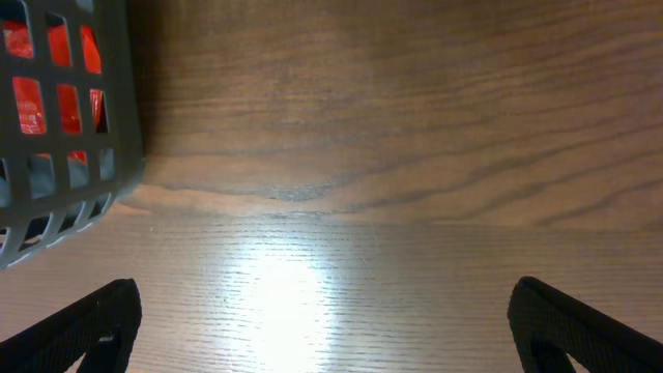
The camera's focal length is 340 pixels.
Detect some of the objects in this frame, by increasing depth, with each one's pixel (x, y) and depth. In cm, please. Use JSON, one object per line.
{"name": "gray plastic basket", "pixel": [54, 184], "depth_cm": 17.2}
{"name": "red plastic package", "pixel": [73, 125], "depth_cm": 19.2}

